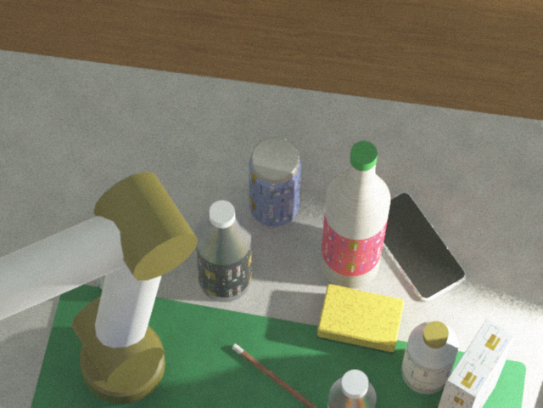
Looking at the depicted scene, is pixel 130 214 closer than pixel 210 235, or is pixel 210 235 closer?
pixel 130 214

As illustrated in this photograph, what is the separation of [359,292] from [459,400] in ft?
0.769

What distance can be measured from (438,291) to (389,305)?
2.96 inches

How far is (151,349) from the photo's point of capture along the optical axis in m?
1.866

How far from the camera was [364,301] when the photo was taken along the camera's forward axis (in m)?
1.990

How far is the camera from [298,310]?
2.020m

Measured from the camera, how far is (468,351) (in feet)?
5.926

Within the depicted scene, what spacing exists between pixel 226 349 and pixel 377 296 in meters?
0.201

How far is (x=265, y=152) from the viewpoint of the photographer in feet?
6.443

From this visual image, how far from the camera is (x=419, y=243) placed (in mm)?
2053

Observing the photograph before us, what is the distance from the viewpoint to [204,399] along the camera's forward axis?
77.33 inches

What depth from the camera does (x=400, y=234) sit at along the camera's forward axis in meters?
2.059

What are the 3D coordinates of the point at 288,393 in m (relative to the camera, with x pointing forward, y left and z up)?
(1.969, -0.022, -0.235)

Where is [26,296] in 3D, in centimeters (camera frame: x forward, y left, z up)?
(166.6, 25.6, -9.6)

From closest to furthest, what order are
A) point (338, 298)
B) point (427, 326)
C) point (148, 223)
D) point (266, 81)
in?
1. point (148, 223)
2. point (427, 326)
3. point (338, 298)
4. point (266, 81)

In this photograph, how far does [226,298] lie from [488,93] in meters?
1.358

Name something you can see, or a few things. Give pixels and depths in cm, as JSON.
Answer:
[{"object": "bottle", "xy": [429, 357], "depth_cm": 188.2}, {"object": "box", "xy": [478, 368], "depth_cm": 179.7}]

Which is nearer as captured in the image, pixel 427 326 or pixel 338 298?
pixel 427 326
